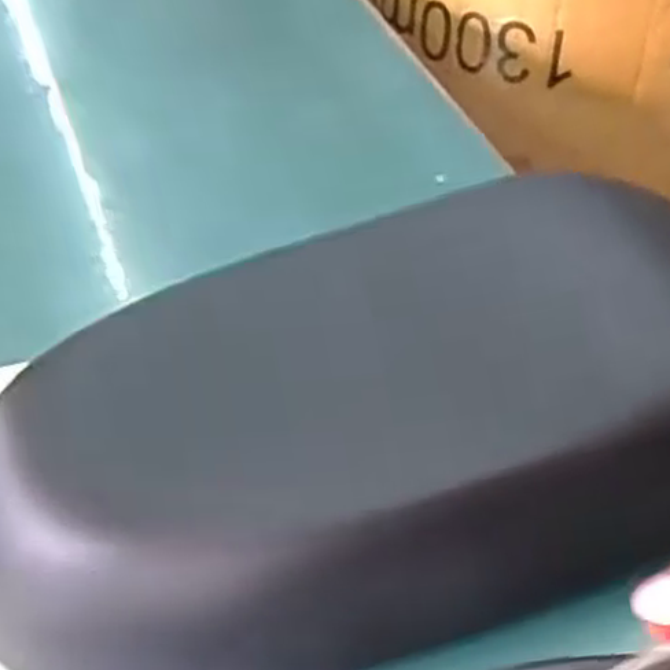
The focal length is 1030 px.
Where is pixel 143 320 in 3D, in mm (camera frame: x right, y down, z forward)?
(-82, -6, 445)

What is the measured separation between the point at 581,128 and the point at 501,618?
0.54 m

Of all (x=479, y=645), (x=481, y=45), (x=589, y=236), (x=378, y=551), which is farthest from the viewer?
(x=481, y=45)

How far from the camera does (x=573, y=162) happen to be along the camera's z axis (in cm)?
87.2

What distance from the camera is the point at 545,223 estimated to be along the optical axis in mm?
462

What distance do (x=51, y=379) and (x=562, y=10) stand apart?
55.7 centimetres

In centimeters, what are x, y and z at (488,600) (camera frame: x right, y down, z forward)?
(6.1, 10.6, 40.3)

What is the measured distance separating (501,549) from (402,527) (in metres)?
0.05

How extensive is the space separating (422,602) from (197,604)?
86 millimetres

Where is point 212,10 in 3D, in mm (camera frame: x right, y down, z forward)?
(-92, -244, 798)

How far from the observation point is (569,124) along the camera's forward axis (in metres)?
0.85

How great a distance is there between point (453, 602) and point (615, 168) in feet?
1.87

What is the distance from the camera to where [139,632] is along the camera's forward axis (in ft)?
1.23

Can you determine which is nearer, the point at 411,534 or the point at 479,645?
the point at 411,534

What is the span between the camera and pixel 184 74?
740mm

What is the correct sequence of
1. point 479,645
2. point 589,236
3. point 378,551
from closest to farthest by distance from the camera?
point 378,551 < point 479,645 < point 589,236

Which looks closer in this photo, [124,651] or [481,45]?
[124,651]

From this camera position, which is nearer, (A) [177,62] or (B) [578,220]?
(B) [578,220]

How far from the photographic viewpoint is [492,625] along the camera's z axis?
0.41 meters

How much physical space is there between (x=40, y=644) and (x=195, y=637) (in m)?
0.06

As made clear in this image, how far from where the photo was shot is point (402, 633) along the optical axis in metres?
0.40

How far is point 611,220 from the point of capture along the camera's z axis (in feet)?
1.50

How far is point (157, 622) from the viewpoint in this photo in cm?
37.4
